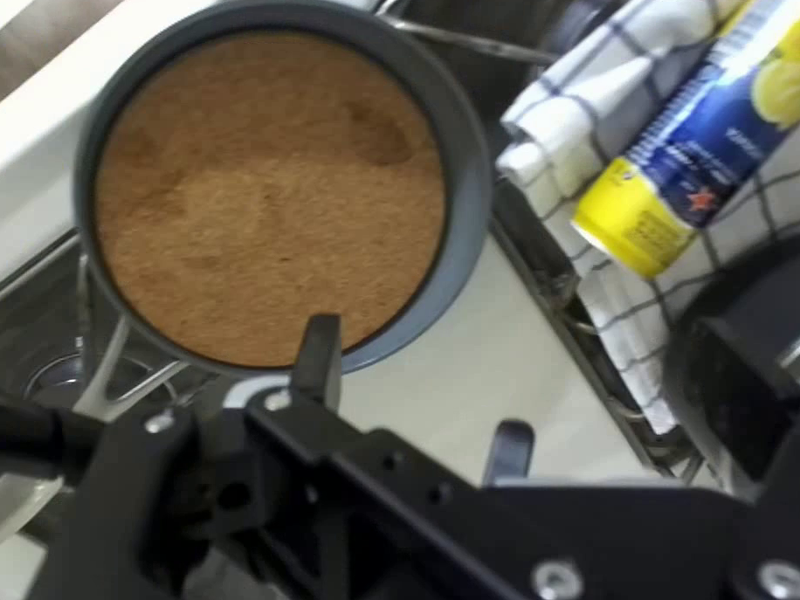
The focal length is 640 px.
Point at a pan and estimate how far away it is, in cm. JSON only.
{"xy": [470, 201], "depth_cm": 35.6}
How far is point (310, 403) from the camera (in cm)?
11.6
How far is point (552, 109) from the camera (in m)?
0.316
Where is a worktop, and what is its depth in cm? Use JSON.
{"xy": [468, 393], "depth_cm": 47.0}
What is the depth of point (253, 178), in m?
0.331
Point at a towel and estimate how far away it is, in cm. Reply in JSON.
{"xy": [790, 201], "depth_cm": 39.7}
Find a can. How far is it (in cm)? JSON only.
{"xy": [721, 130], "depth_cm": 30.4}
